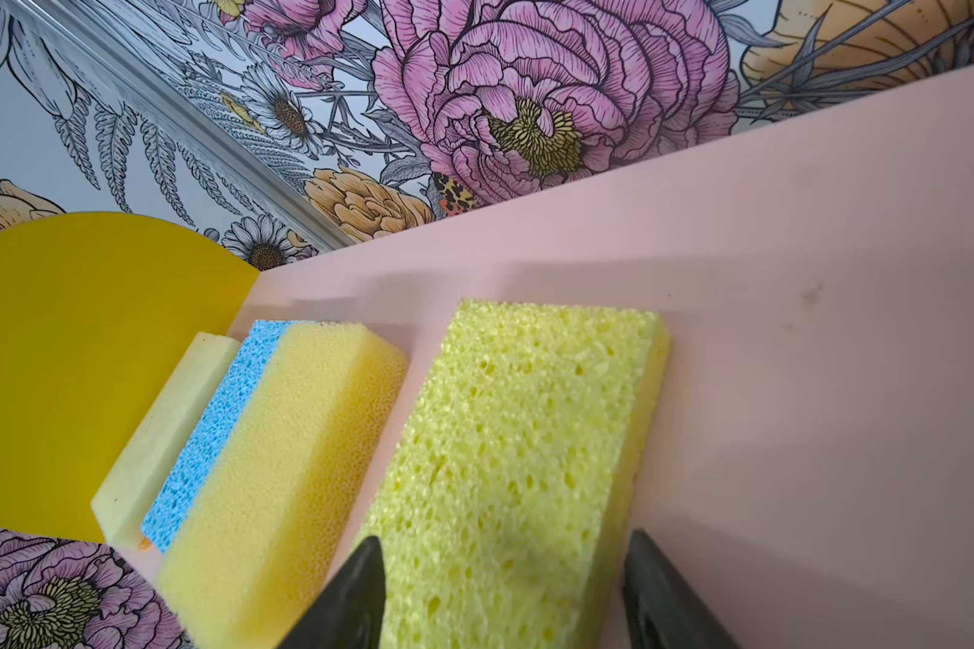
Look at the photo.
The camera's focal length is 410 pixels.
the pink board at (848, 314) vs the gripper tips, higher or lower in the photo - higher
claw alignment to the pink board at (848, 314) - right by 85 mm / up by 45 mm
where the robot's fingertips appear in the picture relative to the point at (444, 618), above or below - above
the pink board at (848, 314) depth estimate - 99 mm
